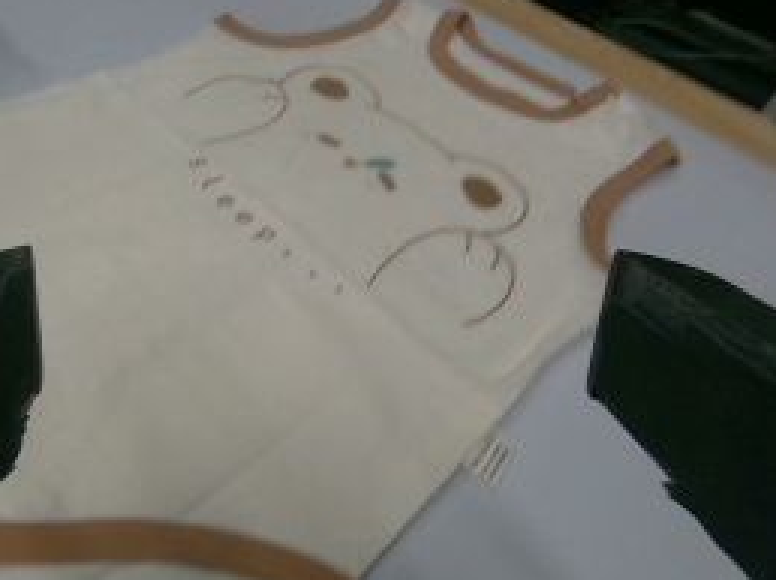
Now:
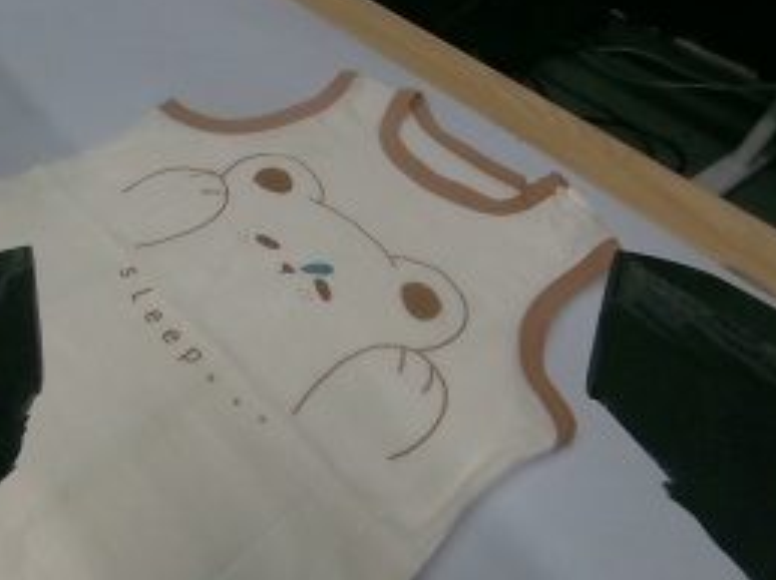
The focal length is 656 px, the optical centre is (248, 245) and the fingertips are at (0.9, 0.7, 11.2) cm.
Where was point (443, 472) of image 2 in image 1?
[519, 334]
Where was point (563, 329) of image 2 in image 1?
[623, 217]
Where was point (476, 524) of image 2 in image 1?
[553, 377]
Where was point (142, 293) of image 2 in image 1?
[212, 181]
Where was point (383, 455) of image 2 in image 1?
[459, 321]
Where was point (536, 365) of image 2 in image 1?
[599, 247]
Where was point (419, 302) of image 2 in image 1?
[480, 193]
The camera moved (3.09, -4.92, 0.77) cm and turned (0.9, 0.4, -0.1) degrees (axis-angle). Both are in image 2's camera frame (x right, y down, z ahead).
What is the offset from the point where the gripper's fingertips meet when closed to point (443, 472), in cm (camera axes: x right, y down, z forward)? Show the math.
In image 1: (519, 334)
Lens distortion: small
With the camera's turn undone = (519, 334) rotated by (-0.9, -0.4, 0.1) degrees = (514, 345)
Parallax in y = 345 - 472 = -127 px
Pixels from centre = 345 - 245 = 100 px
Depth = (focal length · move down - pixels from centre · move ahead) / parallax = (656 · (-4.92) - 100 · 0.77) / (-127) = (-3227.52 - 77) / (-127) = -3304.52 / (-127) = 26.0 cm
Right of the camera = (x - centre x) · depth / focal length = (443 - 248) · 26.0 / 656 = 7.7 cm
Down from the camera = (y - centre y) · depth / focal length = (472 - 245) · 26.0 / 656 = 9.0 cm
Offset = (right, down, depth) - fingertips = (7.7, 9.0, 26.0) - (0.9, 0.7, 11.2) = (6.8, 8.3, 14.8) cm
Is that point where the fingertips would close? no
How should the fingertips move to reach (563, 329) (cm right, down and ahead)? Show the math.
In image 1: (623, 217)
Lens distortion: small
With the camera's turn undone = (623, 217) rotated by (-0.9, -0.4, 0.1) degrees = (617, 228)
Parallax in y = 228 - 329 = -101 px
Pixels from centre = 228 - 245 = -17 px
Depth = (focal length · move down - pixels from centre · move ahead) / parallax = (656 · (-4.92) - (-17) · 0.77) / (-101) = (-3227.52 - (-13.09)) / (-101) = -3214.43 / (-101) = 31.8 cm
Right of the camera = (x - centre x) · depth / focal length = (563 - 248) · 31.8 / 656 = 15.3 cm
Down from the camera = (y - centre y) · depth / focal length = (329 - 245) · 31.8 / 656 = 4.1 cm
Offset = (right, down, depth) - fingertips = (15.3, 4.1, 31.8) - (0.9, 0.7, 11.2) = (14.4, 3.4, 20.6) cm
Is that point where the fingertips would close? no
